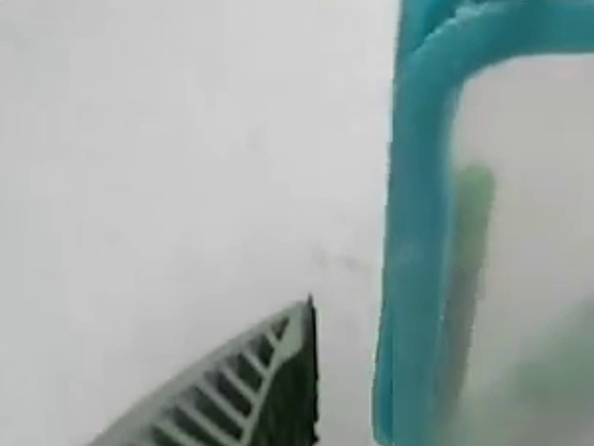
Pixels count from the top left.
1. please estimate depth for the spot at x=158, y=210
It's roughly 40.7 cm from the lens.
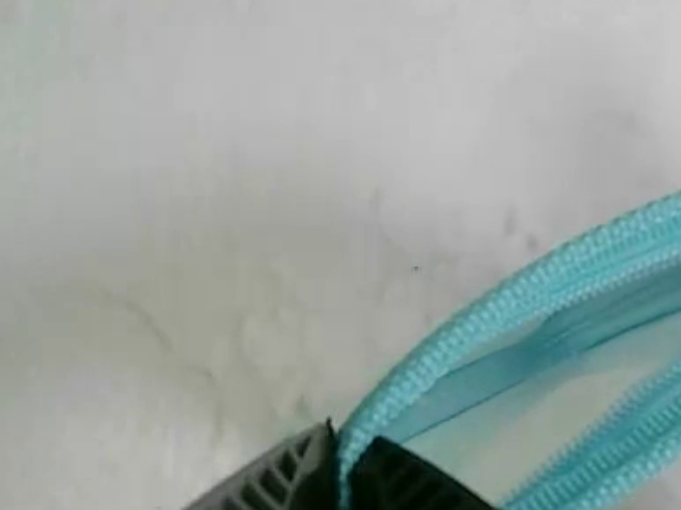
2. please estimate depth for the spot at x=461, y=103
It's roughly 34.6 cm from the lens.
